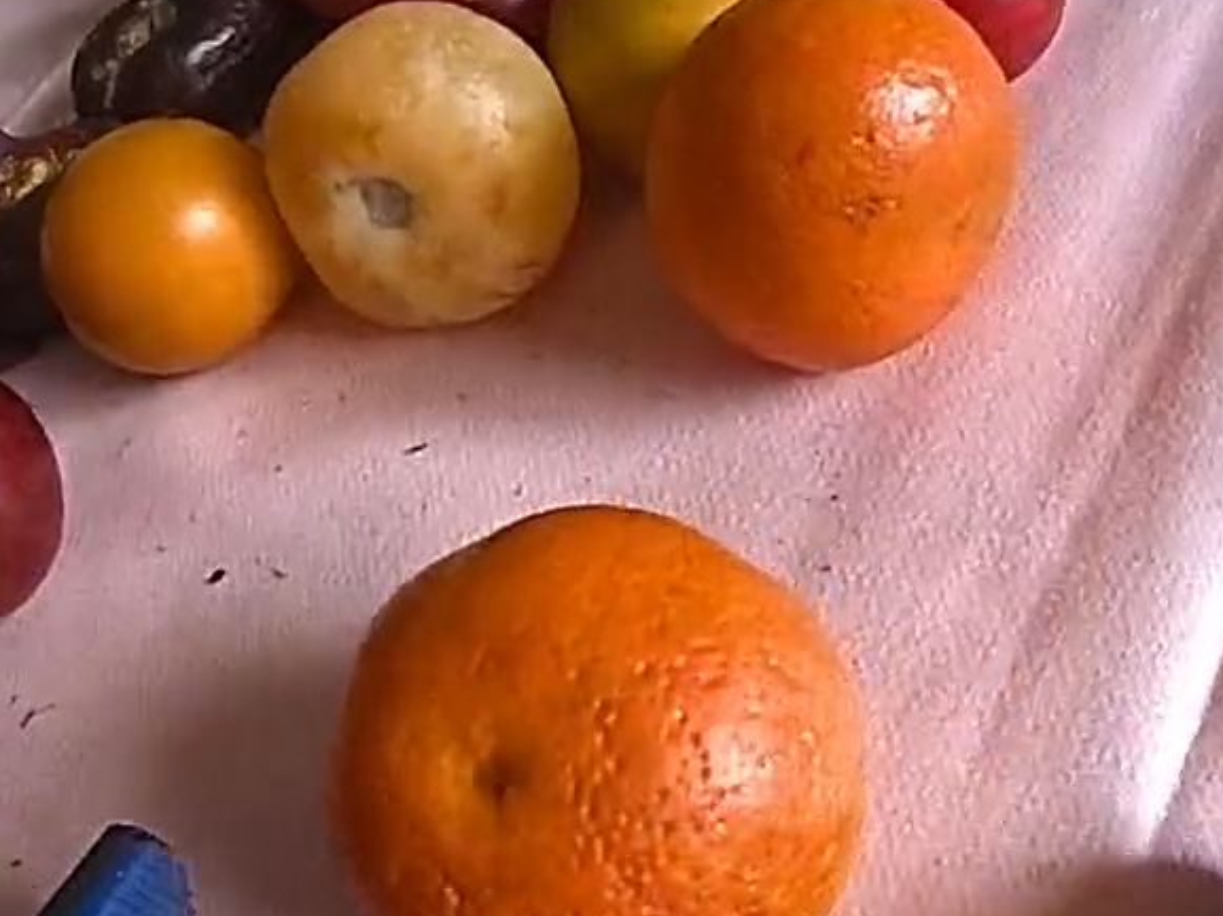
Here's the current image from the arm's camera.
**Question:** is the orange near (834, 136) too wide for a gripper opening of 0.098 metres? Return a boolean.
**Answer:** False

**Question:** Would the orange near (834, 136) have to shift to the right or to the left to be centred horizontally in the shot?
**Answer:** Left

